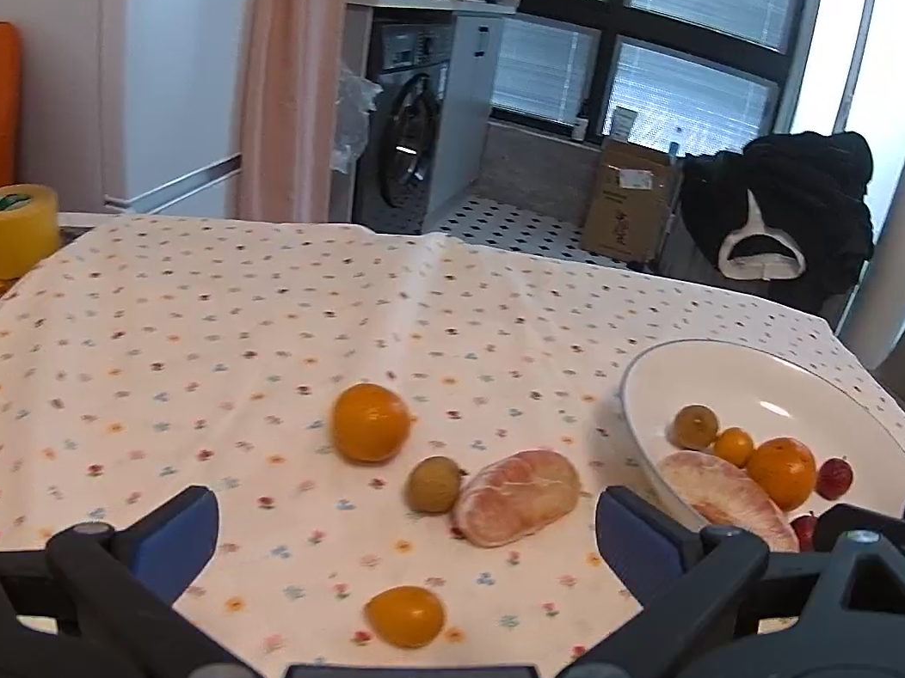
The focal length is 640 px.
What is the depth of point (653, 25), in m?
2.342
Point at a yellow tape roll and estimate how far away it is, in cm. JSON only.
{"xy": [8, 223], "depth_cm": 39.8}
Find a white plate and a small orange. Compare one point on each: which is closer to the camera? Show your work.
White plate: pixel (762, 393), depth ≈ 37.8 cm
Small orange: pixel (371, 421), depth ≈ 30.0 cm
Comparison: 30.0 < 37.8
Closer to the camera: small orange
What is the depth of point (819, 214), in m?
1.024
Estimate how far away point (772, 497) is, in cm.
29.0
